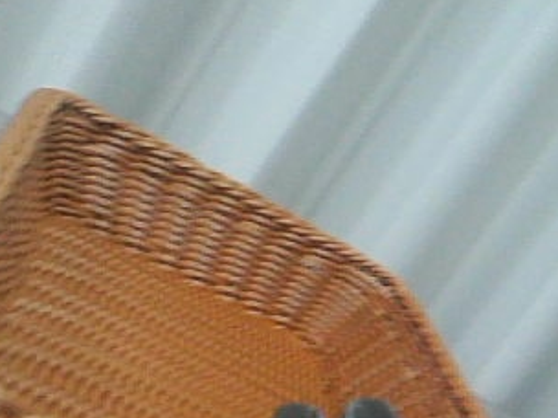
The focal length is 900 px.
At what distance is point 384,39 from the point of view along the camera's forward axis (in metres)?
0.676

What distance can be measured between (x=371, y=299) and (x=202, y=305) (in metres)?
0.104

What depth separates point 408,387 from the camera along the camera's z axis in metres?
0.439

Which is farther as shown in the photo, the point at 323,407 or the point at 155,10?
the point at 155,10

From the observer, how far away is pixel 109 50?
666 millimetres

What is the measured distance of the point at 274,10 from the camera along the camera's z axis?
0.669 meters

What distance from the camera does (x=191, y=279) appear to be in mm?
504

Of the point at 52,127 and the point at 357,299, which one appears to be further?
the point at 357,299

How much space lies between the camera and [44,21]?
2.160 feet

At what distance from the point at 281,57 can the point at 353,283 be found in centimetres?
21.6

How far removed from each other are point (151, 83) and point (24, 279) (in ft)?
1.032

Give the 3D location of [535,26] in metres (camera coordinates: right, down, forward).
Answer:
(0.193, -0.138, 0.682)

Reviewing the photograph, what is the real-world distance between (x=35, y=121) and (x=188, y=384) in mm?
133

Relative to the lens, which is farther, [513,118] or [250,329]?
[513,118]

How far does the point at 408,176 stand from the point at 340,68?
101 mm

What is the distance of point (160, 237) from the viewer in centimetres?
49.8

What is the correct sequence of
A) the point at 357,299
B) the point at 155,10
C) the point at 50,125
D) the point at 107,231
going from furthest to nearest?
1. the point at 155,10
2. the point at 357,299
3. the point at 107,231
4. the point at 50,125

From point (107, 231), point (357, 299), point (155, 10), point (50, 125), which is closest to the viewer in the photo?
point (50, 125)

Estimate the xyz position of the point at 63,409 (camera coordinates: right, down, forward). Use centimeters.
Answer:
(-7.4, 6.9, 31.4)

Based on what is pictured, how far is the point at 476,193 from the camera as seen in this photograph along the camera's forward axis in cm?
71.4

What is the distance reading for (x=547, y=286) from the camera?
28.93 inches

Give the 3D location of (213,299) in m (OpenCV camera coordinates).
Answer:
(-0.036, 0.050, 0.502)

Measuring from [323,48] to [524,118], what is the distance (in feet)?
0.545
